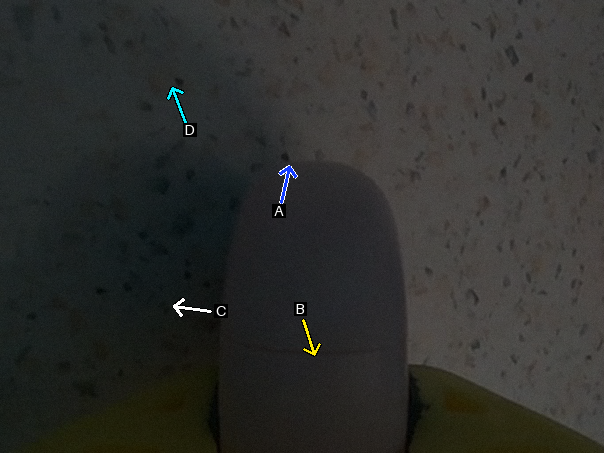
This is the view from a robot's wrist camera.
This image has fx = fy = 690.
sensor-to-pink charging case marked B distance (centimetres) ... 7.3
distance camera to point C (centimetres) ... 10.3
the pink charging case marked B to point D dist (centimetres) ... 4.6
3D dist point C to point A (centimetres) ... 3.1
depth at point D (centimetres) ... 9.8
